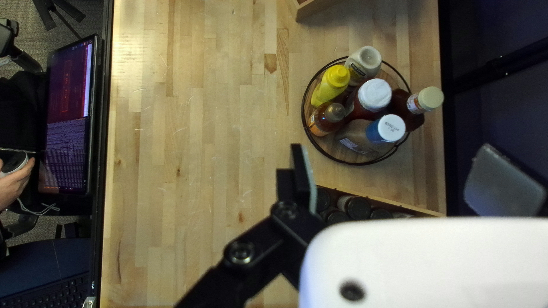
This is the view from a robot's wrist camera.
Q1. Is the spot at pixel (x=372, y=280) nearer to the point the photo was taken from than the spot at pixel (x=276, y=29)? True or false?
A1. True

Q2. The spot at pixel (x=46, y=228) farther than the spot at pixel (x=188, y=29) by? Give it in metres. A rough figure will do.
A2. 0.76 m

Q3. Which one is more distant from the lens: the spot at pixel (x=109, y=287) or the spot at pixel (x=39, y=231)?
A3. The spot at pixel (x=39, y=231)

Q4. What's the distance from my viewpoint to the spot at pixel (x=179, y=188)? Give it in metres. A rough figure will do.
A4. 0.67 m

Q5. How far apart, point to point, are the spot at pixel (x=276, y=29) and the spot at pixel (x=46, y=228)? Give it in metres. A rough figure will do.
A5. 1.49 m

